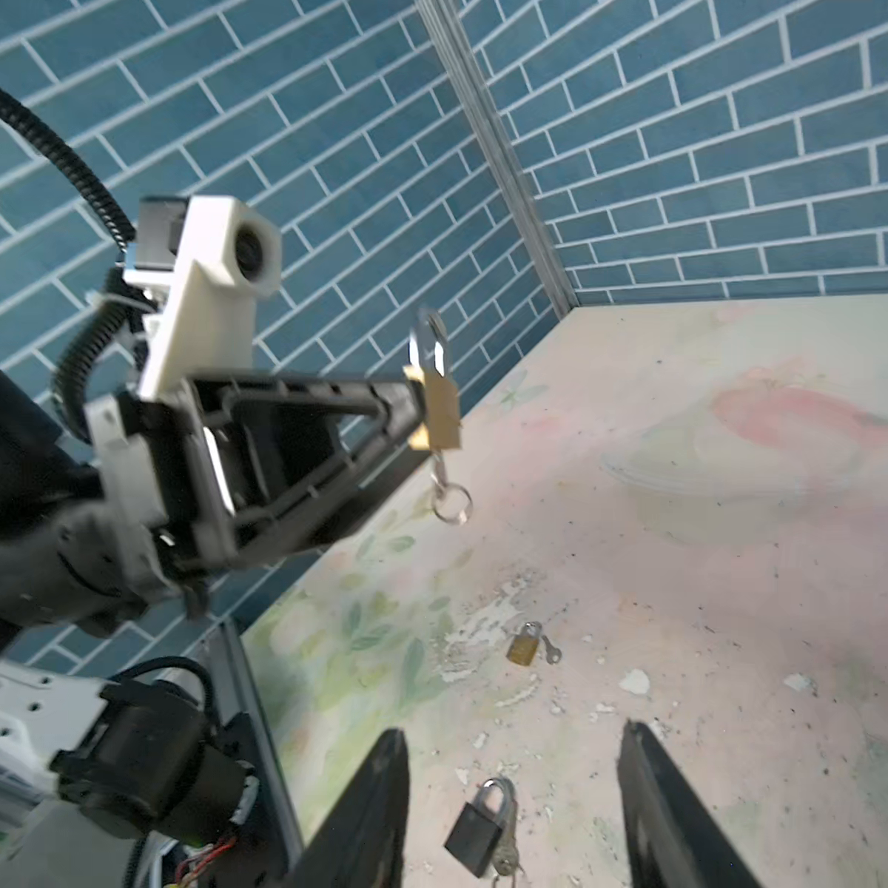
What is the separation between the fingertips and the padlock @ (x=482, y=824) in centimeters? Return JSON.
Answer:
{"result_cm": 28.9}
